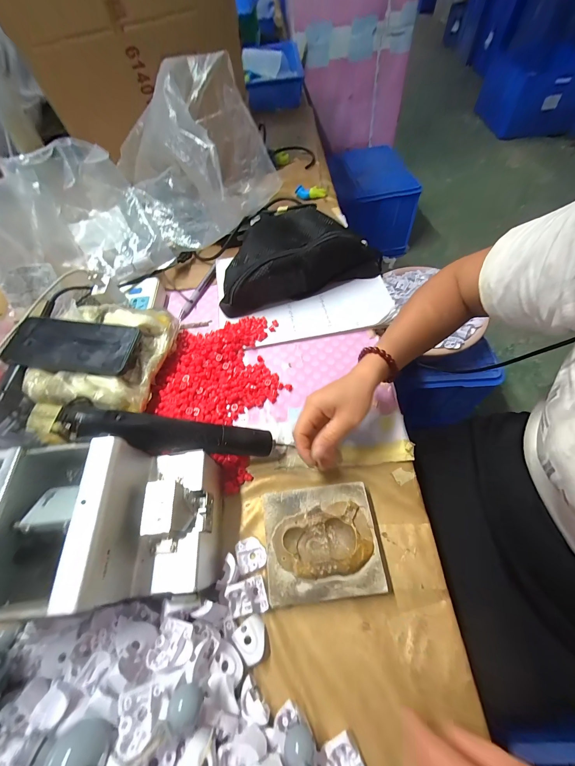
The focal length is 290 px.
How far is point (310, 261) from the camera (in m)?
0.444
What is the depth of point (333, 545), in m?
0.292
